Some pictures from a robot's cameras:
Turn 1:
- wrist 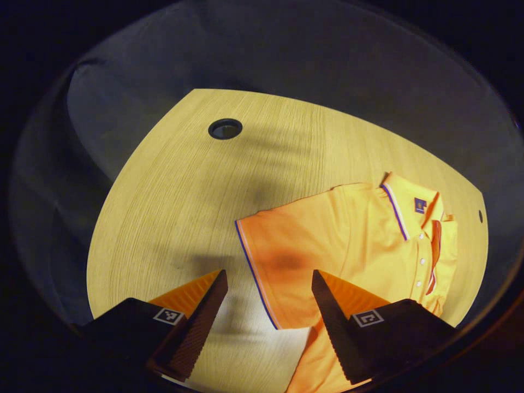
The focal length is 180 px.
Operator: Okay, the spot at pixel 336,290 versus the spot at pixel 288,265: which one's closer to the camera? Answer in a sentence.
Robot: Between the spot at pixel 336,290 and the spot at pixel 288,265, the one that comes first in depth is the spot at pixel 336,290.
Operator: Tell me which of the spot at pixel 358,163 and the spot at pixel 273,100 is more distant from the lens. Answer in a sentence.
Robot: Out of the spot at pixel 358,163 and the spot at pixel 273,100, the one further from the camera is the spot at pixel 273,100.
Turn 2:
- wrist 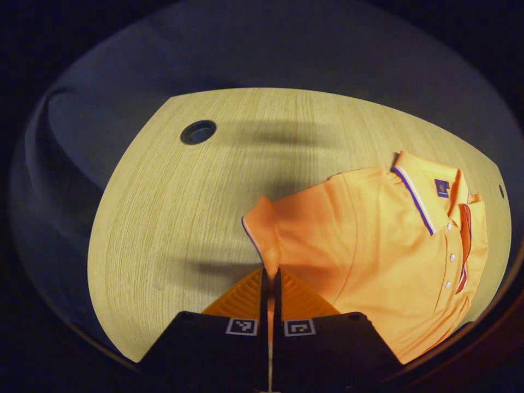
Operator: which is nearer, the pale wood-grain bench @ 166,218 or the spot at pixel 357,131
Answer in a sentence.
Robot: Of the spot at pixel 357,131 and the pale wood-grain bench @ 166,218, the one nearer the lens is the pale wood-grain bench @ 166,218.
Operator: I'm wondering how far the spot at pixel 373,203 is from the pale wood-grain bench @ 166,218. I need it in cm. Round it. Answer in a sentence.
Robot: Measured in 3D, the distance from the pale wood-grain bench @ 166,218 to the spot at pixel 373,203 is 22 cm.
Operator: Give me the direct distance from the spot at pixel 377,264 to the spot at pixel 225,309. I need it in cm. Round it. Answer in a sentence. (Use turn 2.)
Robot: A straight line from the spot at pixel 377,264 to the spot at pixel 225,309 would be 14 cm long.
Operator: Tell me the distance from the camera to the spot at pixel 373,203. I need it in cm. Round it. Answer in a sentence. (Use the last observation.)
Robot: The scene depth at the spot at pixel 373,203 is 15 cm.
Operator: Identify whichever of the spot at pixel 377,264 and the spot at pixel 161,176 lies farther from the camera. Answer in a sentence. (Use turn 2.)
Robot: For the spot at pixel 377,264 versus the spot at pixel 161,176, the deeper object is the spot at pixel 161,176.
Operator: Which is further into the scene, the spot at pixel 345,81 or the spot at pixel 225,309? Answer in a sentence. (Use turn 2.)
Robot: Of the spot at pixel 345,81 and the spot at pixel 225,309, the more remote from the camera is the spot at pixel 345,81.
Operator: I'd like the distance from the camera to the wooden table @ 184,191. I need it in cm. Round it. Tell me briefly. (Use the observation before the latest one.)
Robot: The scene depth at the wooden table @ 184,191 is 22 cm.
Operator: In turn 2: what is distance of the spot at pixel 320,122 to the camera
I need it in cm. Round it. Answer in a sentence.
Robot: The picture puts the spot at pixel 320,122 at a depth of 21 cm.
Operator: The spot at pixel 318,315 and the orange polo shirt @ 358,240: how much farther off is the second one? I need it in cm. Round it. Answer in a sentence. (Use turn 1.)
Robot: The depth offset of the orange polo shirt @ 358,240 relative to the spot at pixel 318,315 is 4 cm.
